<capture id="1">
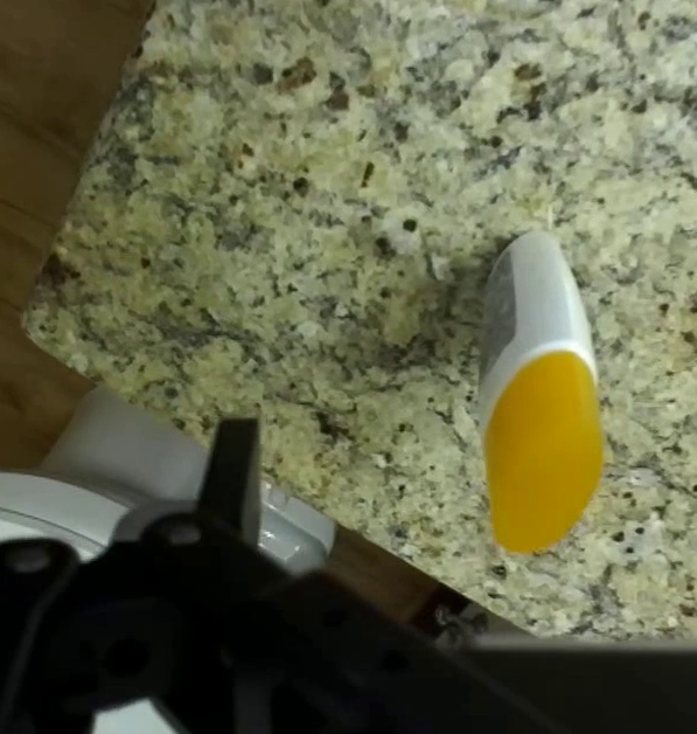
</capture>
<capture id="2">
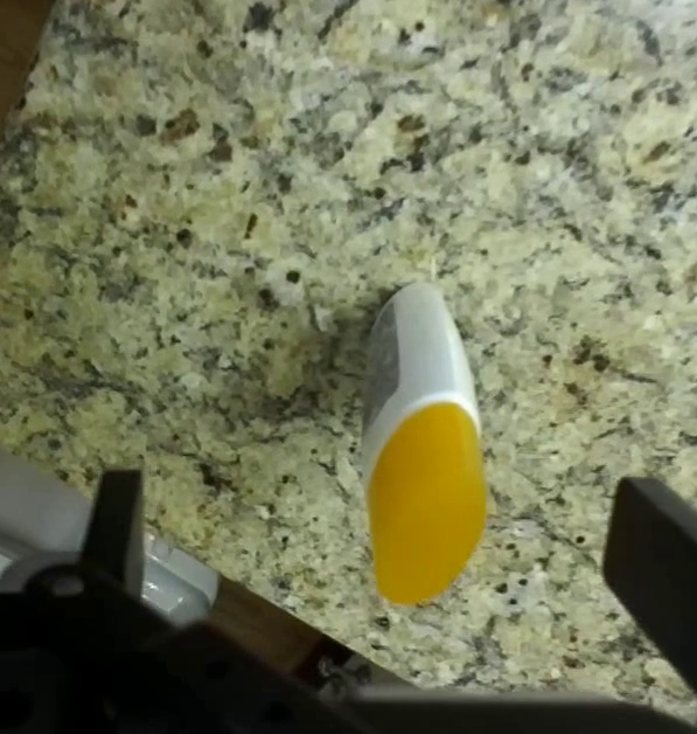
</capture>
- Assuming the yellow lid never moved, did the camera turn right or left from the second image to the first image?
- left
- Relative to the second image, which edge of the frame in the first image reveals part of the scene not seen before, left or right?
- left
